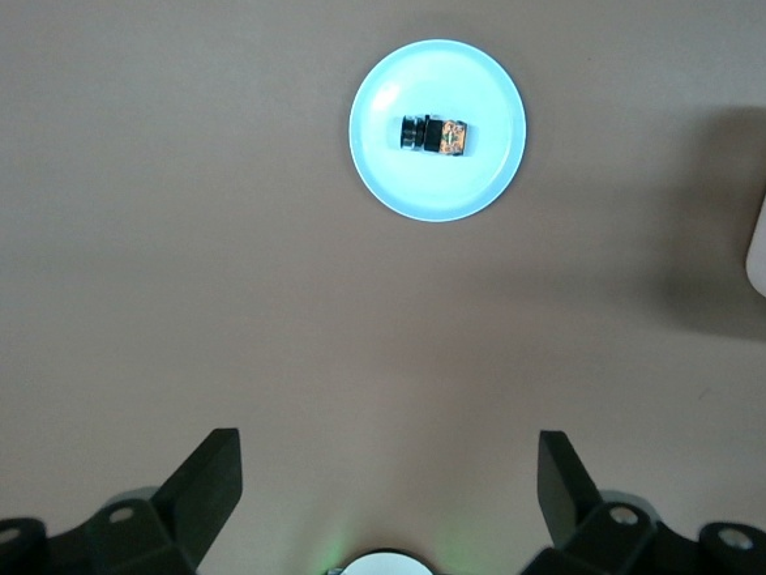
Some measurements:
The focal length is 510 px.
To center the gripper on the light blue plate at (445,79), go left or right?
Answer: Right
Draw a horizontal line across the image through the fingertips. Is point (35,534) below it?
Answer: Yes
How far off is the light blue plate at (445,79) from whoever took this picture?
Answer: 0.527 m
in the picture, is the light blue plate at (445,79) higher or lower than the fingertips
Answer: Higher
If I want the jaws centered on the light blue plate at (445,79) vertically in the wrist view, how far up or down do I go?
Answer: 0.225 m up
